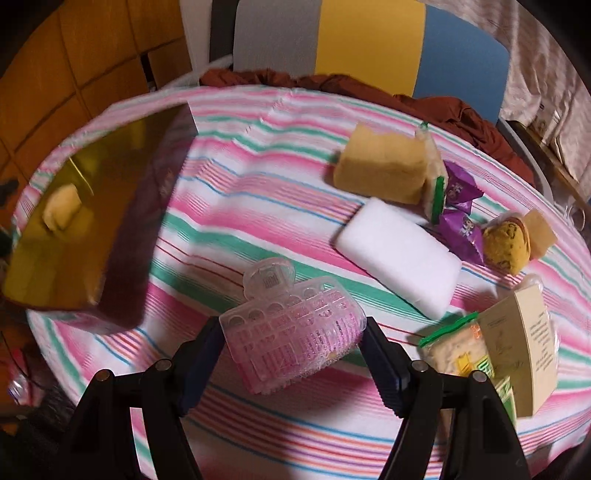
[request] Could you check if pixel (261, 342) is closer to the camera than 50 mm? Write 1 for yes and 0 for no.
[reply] 0
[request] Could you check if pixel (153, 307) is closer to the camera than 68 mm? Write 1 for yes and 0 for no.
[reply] 0
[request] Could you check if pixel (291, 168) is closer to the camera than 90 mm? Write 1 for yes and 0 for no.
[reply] 0
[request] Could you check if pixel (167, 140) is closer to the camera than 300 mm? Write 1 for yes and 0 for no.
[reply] 1
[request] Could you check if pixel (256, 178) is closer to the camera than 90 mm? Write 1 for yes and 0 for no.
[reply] 0
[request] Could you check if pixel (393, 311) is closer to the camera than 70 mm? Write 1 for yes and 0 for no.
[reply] 0
